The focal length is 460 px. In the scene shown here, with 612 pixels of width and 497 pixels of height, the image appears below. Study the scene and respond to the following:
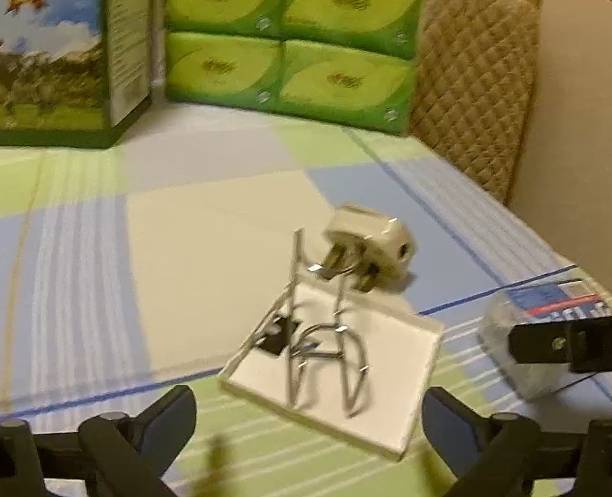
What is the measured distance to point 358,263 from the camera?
263 mm

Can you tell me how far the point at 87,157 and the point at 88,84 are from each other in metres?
0.063

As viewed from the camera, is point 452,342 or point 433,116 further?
point 433,116

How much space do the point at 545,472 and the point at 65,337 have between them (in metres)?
0.218

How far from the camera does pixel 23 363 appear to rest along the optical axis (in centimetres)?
19.3

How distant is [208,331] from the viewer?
0.747 ft

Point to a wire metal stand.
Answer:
(323, 347)

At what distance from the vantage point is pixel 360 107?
0.447 metres

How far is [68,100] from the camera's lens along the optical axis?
346 mm

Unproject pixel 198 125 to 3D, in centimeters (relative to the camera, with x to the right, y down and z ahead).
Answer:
(-10.5, -12.0, 43.1)

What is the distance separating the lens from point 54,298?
230 millimetres

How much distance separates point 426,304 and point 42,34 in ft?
1.186

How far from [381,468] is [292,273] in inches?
4.85

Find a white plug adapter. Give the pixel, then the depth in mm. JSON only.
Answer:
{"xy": [372, 248], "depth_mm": 245}

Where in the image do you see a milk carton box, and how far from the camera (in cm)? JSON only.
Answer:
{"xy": [13, 50], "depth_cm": 31.5}

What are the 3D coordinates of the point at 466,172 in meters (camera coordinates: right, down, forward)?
(0.279, -0.136, 0.768)

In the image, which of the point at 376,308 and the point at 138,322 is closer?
the point at 138,322

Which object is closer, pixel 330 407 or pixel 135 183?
pixel 330 407

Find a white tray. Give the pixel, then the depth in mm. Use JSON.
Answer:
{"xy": [400, 363], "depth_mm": 223}

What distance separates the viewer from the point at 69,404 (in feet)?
0.592

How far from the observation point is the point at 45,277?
0.795ft
